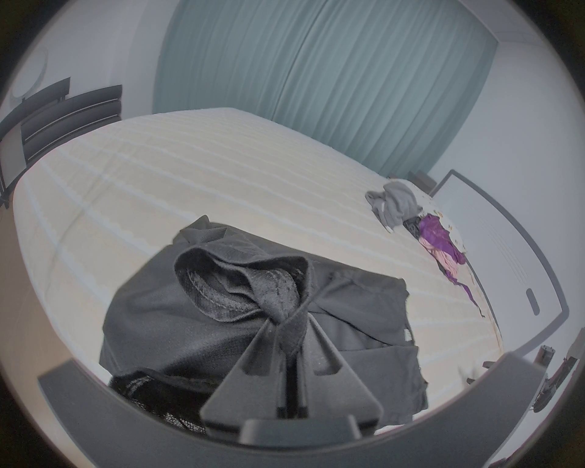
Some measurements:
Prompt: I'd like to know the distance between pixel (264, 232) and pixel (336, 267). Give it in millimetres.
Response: About 124 millimetres

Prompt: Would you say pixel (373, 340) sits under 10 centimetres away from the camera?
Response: No

